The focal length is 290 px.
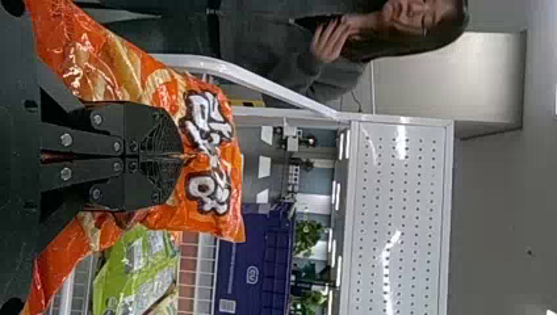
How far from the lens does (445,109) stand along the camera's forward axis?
208.0 centimetres

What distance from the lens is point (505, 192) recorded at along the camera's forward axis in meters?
2.097

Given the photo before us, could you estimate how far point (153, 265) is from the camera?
41.4 cm

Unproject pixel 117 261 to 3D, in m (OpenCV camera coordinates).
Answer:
(-0.199, 0.131, 0.349)

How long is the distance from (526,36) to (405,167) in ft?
7.701

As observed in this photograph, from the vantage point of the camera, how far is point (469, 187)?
8.393 ft

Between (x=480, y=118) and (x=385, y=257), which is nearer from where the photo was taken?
(x=385, y=257)

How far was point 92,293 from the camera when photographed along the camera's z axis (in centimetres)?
36.4

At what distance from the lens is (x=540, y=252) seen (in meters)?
1.732

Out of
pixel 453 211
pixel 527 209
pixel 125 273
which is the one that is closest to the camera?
pixel 125 273

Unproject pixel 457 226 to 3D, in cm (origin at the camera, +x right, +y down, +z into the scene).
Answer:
(169.5, 66.4, 266.9)

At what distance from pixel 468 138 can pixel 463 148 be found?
0.413 ft

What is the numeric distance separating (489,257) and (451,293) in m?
0.664

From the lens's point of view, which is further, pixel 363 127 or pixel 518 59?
pixel 518 59

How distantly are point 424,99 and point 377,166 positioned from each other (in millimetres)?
1857

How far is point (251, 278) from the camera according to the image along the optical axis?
1.184m

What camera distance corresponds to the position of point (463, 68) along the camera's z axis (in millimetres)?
2080

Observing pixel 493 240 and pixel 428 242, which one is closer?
pixel 428 242

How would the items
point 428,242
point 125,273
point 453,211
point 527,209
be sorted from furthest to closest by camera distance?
1. point 453,211
2. point 527,209
3. point 428,242
4. point 125,273

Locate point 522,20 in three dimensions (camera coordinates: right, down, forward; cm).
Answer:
(185.0, -103.5, 214.3)

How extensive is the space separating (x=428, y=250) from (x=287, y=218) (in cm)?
68.5

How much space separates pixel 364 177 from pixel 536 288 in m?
2.002

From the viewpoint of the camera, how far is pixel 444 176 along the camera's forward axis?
52.4 centimetres
